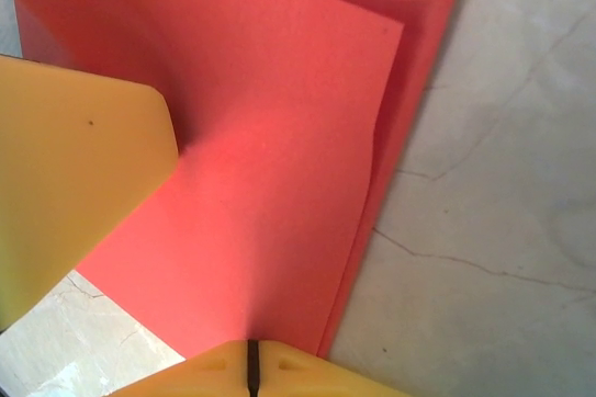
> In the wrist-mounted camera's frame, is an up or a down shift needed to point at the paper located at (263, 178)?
up
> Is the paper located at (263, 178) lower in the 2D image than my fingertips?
no
